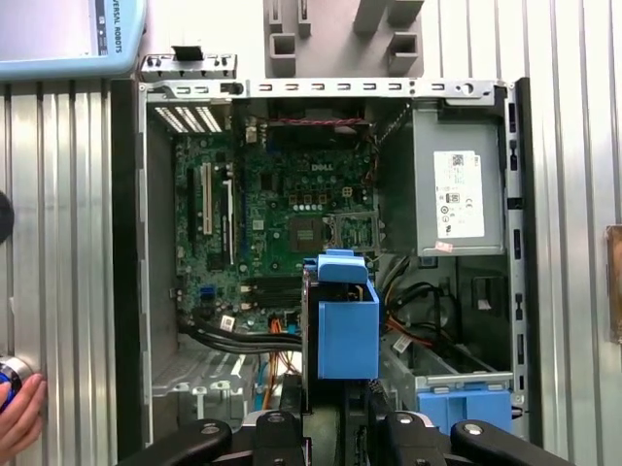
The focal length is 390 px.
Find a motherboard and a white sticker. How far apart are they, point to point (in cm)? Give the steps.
Motherboard: pixel (264, 203), depth ≈ 47.4 cm
White sticker: pixel (457, 167), depth ≈ 34.3 cm
Offset in the image plane ≈ 18.9 cm
Depth offset = 47.4 - 34.3 = 13.1 cm
Total distance = √(offset in the image plane² + depth offset²) = √(18.9² + 13.1²) = 23.0 cm
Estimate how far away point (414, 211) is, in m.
0.347
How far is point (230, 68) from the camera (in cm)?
35.9
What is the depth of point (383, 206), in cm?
45.8
